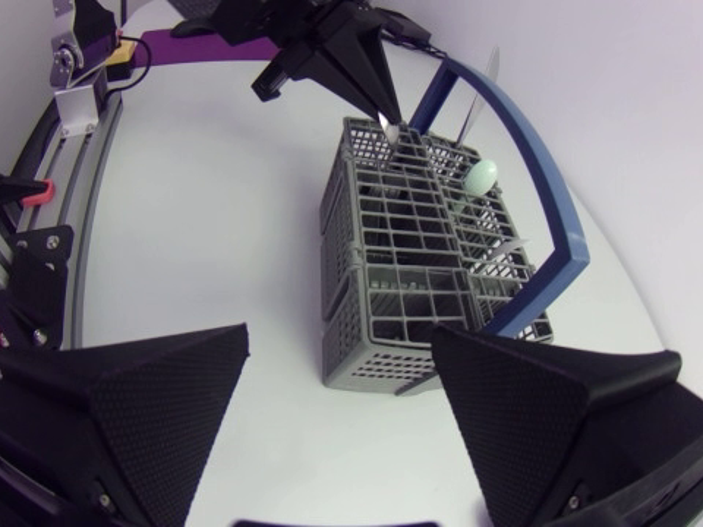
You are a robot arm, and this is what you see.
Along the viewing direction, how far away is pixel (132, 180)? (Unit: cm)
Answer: 32.3 cm
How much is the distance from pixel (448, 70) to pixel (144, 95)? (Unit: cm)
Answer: 47.2 cm
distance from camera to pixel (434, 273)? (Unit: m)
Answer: 0.205 m
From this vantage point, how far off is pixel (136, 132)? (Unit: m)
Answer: 0.367 m
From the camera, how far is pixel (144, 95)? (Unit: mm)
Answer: 417 mm
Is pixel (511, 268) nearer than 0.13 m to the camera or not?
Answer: no
